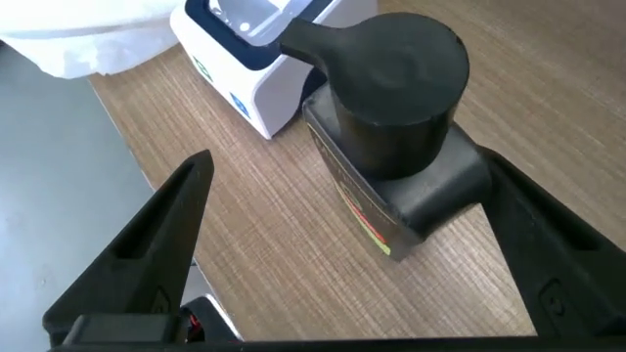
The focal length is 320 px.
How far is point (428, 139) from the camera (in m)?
0.078
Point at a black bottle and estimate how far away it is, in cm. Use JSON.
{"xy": [403, 160], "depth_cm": 8.7}
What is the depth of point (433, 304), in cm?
17.8
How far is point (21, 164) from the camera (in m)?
1.243
